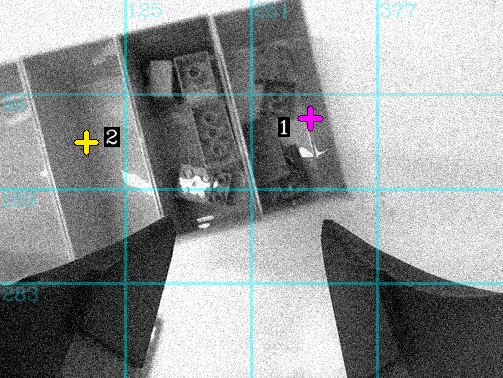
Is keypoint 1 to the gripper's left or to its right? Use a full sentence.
The lateral correction needed for keypoint 1 is to the right.
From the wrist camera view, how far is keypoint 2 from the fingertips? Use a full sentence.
Right now, keypoint 2 is 230mm from the gripper tips.
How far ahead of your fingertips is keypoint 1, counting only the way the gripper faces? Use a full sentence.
Ignoring sideways offset, keypoint 1 is ahead of the fingertips along the approach axis by 155mm.
